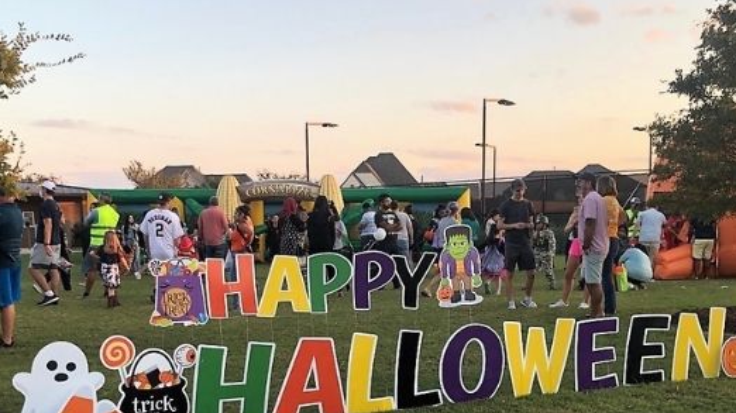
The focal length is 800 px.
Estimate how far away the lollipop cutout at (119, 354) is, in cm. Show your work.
Endpoints: (124, 335), (109, 370)
Real span ~ 21.3 cm
Span in the image = sqrt((124 - 109)**2 + (370 - 335)**2) = 38 px
Distance = focal length * real span / span in the image = 800 * 21.3 / 38 = 448.4 cm
